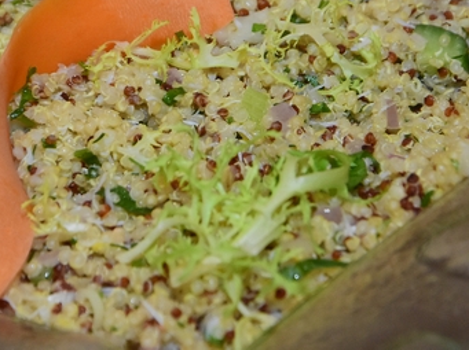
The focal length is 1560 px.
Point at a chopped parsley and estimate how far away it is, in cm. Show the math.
Location: (308, 266)
Opposite edges: (279, 272), (344, 262)
Size in the image = √((344 − 279)² + (272 − 262)²) = 66 px
Real size ≈ 1.4 cm
Distance = focal length × real size ÷ size in the image = 1560 × 1.4 ÷ 66 = 33.1 cm
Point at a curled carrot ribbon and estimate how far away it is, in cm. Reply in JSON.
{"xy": [47, 45], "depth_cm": 39.1}
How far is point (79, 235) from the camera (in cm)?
35.4
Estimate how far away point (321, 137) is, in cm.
36.7
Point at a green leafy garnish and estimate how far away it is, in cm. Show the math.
Location: (242, 216)
Opposite edges: (121, 257), (366, 172)
Size in the image = √((366 − 121)² + (257 − 172)²) = 259 px
Real size ≈ 5.8 cm
Distance = focal length × real size ÷ size in the image = 1560 × 5.8 ÷ 259 = 34.9 cm
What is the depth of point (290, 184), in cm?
34.6
